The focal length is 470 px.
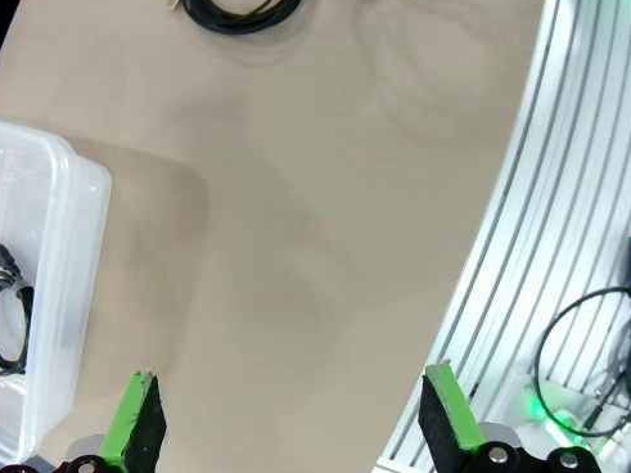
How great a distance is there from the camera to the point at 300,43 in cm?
42.0

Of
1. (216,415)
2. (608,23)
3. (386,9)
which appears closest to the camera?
(386,9)

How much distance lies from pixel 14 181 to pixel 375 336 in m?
0.43

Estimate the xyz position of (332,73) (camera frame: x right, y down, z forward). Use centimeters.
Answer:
(1.6, -15.1, 41.7)

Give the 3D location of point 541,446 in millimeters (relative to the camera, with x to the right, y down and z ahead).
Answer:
(276, 248, 477)

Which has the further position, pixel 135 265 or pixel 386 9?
pixel 135 265

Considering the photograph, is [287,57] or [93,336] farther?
[93,336]

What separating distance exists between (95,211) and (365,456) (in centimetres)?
35.9

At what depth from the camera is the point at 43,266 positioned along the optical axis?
342mm

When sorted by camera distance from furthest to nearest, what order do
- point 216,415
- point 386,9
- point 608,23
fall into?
point 608,23, point 216,415, point 386,9

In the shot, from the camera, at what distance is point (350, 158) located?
41.8 centimetres

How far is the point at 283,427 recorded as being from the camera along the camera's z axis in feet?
1.43

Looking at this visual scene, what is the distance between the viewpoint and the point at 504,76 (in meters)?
0.40

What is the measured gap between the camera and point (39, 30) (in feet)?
1.51

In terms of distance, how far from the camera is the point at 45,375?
36.9 cm

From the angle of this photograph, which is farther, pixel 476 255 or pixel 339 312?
pixel 476 255

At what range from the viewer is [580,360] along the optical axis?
1.748 feet

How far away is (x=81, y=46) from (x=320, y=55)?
0.896ft

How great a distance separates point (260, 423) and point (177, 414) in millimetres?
90

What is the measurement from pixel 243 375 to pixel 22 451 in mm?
240

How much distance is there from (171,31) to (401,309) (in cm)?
36.0

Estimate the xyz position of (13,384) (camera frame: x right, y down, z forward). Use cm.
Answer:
(-36.4, 17.6, 46.0)

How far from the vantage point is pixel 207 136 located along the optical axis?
435 millimetres
